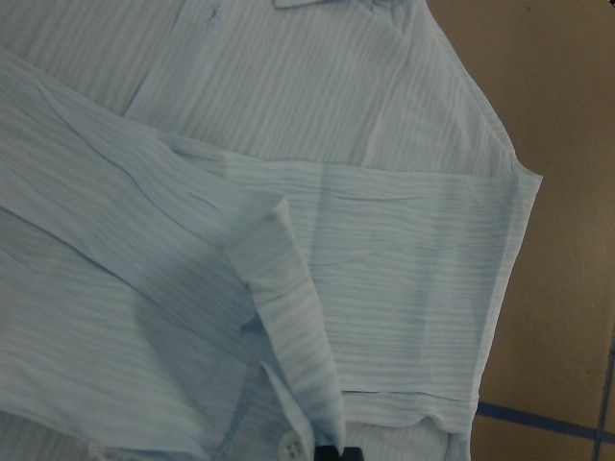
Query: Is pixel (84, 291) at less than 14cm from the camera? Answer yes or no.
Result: No.
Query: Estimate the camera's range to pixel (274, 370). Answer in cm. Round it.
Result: Around 19cm.
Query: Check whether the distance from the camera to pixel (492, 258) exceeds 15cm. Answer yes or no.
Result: Yes.
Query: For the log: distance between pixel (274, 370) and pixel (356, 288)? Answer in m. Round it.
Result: Around 0.09m.
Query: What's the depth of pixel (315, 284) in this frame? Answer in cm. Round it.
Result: Around 25cm.
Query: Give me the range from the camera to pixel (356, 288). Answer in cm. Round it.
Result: Around 27cm.
